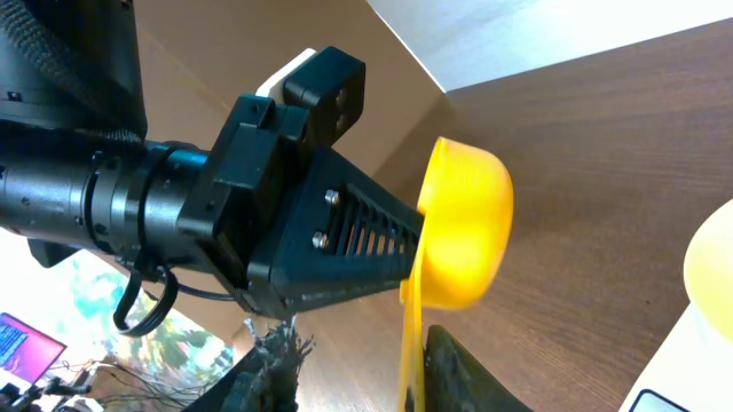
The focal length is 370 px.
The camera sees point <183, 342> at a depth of 215.1 centimetres.
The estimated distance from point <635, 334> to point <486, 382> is 27.7 centimetres.
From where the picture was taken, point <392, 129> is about 91.9 centimetres away.
